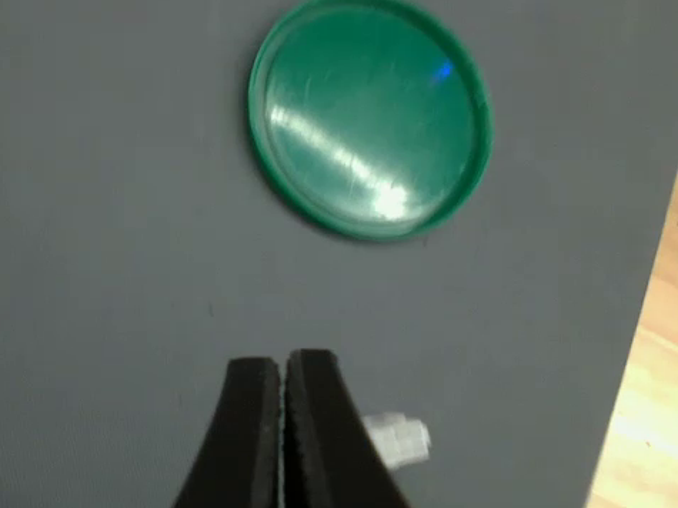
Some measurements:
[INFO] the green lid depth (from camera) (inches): 11.3
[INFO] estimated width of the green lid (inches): 3.3
